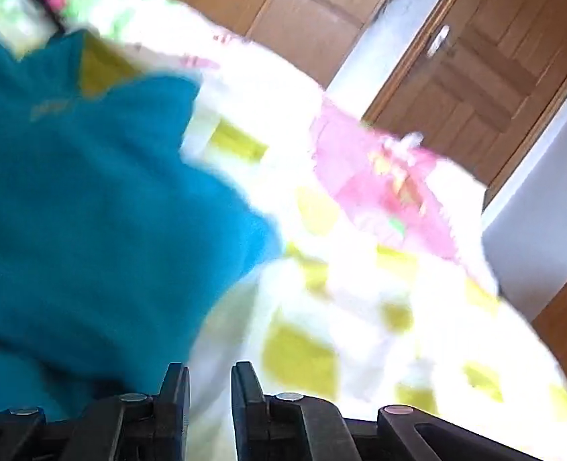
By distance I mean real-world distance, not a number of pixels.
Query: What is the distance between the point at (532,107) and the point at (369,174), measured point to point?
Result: Approximately 7.6 feet
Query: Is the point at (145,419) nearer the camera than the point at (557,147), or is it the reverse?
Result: The point at (145,419)
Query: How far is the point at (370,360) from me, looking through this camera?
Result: Approximately 1.1 feet
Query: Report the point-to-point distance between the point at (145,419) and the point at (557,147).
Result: Approximately 9.7 feet
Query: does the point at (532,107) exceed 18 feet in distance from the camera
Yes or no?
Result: No
